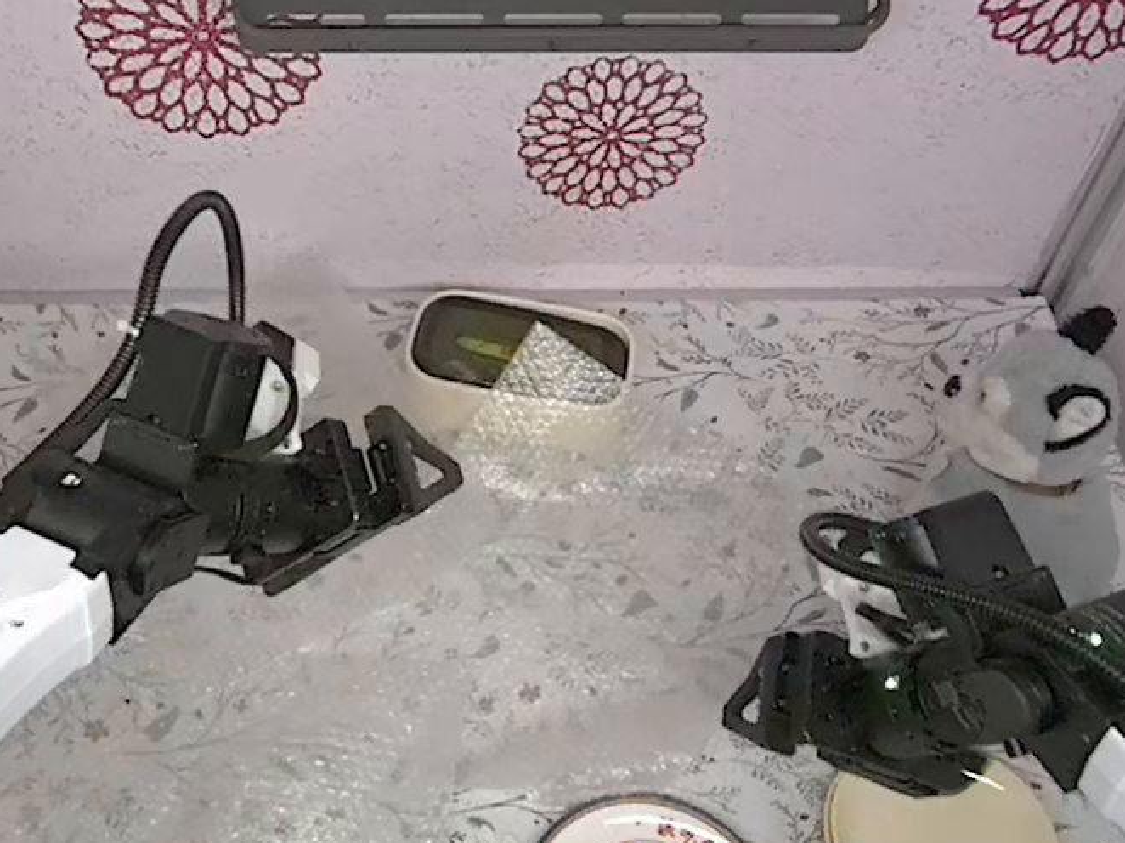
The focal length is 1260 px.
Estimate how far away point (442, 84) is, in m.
1.110
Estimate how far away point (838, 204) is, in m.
1.211
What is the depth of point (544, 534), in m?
1.068
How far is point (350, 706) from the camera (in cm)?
94.6
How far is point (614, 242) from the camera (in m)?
1.253
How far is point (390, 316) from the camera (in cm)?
123.3
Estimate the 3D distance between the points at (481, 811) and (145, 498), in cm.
45.5
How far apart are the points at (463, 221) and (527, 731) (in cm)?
50.5
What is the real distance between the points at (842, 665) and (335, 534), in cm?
29.2
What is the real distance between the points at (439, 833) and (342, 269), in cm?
58.5
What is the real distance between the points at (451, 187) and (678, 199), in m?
0.220
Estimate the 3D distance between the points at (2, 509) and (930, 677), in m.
0.464
